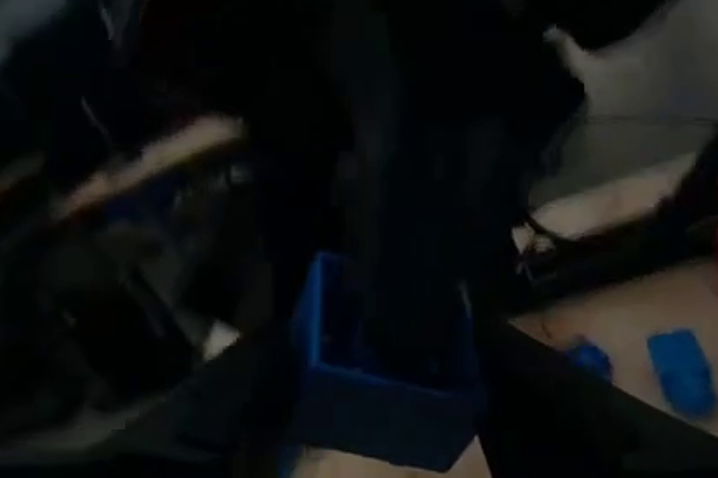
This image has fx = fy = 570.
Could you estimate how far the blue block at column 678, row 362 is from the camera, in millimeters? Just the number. 385
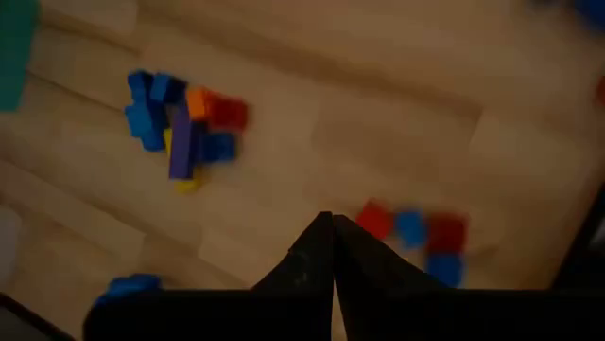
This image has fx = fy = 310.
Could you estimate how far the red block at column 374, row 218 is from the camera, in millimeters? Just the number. 297
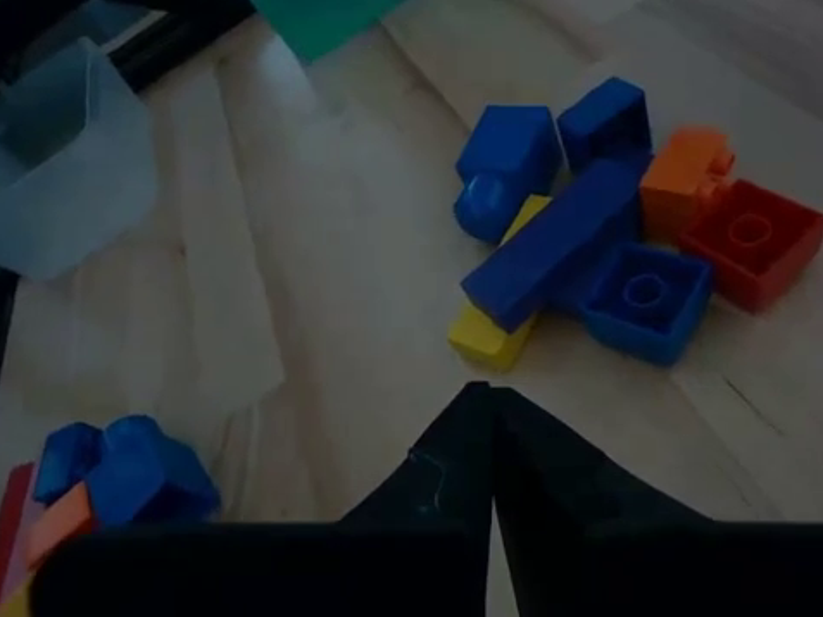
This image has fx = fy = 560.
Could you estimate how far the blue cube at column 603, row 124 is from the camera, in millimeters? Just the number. 225
